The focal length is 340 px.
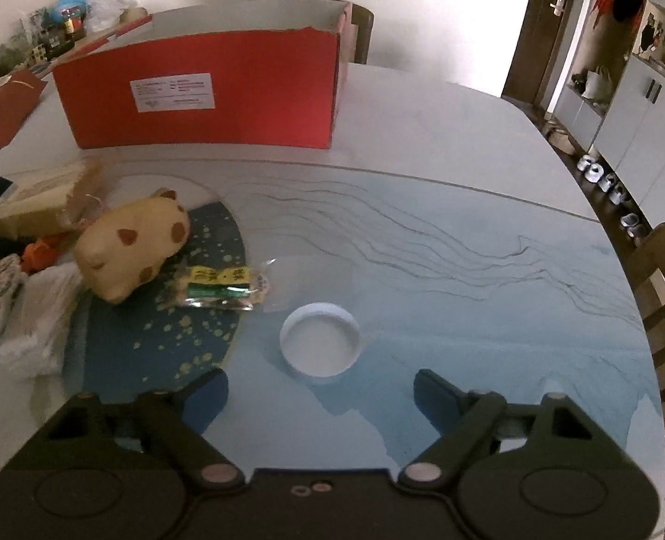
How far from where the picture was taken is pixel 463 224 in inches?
9.69

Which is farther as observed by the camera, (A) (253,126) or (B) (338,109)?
(B) (338,109)

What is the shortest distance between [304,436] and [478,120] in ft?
1.309

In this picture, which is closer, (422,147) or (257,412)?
(257,412)

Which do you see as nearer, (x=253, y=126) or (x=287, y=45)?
(x=287, y=45)

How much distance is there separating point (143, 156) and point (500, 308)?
32.6cm

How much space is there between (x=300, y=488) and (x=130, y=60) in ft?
1.046

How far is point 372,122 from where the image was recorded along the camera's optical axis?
13.11 inches

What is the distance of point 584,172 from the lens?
6.182ft

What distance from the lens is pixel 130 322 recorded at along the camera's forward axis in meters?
0.176

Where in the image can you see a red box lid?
(1, 106)

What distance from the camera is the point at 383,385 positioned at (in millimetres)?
167

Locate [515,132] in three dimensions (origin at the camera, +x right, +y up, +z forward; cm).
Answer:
(23.1, 17.7, 36.8)

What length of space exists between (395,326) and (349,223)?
82 millimetres

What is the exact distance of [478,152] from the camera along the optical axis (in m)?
0.320

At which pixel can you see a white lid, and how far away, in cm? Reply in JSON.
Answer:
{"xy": [320, 342], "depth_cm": 16.6}

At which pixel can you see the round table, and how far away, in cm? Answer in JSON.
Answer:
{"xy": [469, 254], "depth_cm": 22.8}

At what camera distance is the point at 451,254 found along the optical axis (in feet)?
0.742

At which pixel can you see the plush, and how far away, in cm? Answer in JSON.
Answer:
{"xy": [130, 245], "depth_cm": 16.0}

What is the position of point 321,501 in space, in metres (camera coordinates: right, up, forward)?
(-0.002, -0.038, 0.047)

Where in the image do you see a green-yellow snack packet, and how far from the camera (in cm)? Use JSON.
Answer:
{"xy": [223, 287], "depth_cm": 17.6}

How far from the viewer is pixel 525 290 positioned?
212 millimetres
